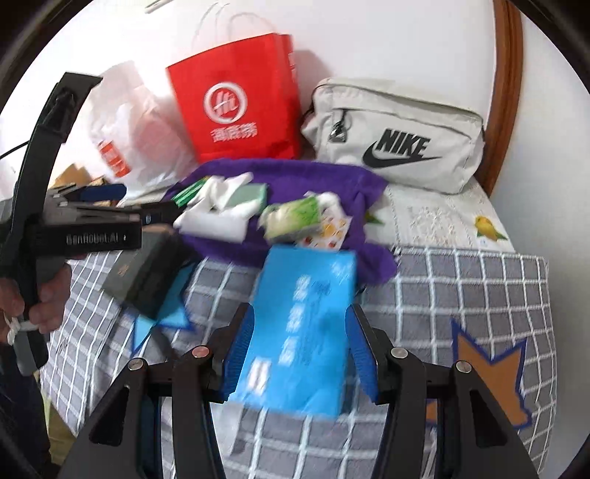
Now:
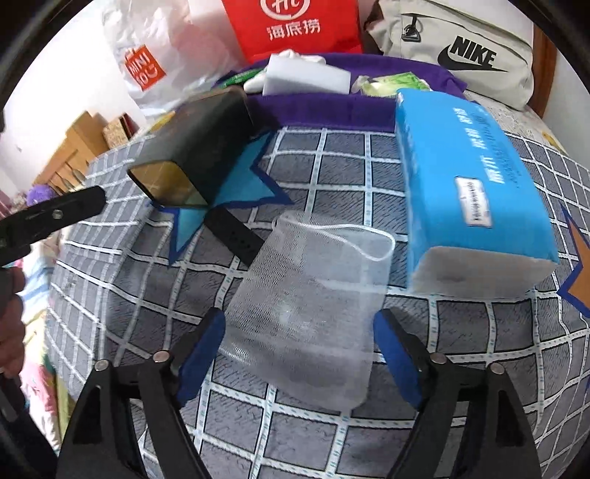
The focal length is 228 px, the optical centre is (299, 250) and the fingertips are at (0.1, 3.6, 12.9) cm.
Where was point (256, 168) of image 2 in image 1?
[181, 297]
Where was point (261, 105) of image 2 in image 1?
[187, 242]
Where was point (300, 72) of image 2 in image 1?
[207, 226]
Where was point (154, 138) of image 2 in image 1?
[116, 270]
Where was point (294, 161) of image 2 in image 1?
[202, 300]
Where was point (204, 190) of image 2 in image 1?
[149, 310]
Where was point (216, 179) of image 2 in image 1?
[157, 302]
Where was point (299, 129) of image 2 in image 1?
[214, 263]
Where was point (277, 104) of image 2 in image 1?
[197, 243]
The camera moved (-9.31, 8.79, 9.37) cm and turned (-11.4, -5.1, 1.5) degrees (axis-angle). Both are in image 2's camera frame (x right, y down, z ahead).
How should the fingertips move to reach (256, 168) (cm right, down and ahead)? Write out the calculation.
Match in image 1: (181, 297)
Lens distortion: too large to triangulate
Depth by eye ≈ 19.9 cm
Right of the camera ≈ -4.0 cm
Down from the camera ≈ -7.7 cm
Offset = (right, down, depth) − fingertips = (-4.0, -7.7, 19.9) − (0.1, 3.6, 12.9) = (-4.1, -11.3, 7.0) cm
Would the fingertips close on that exact spot? no
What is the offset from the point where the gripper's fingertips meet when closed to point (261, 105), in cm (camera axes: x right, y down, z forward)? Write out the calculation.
Match in image 1: (187, 242)
Lens distortion: too large to triangulate
Depth by eye ≈ 20.3 cm
Right of the camera ≈ -4.0 cm
Down from the camera ≈ -15.4 cm
Offset = (right, down, depth) − fingertips = (-4.0, -15.4, 20.3) − (0.1, 3.6, 12.9) = (-4.1, -19.0, 7.4) cm
Would the fingertips close on that exact spot? no
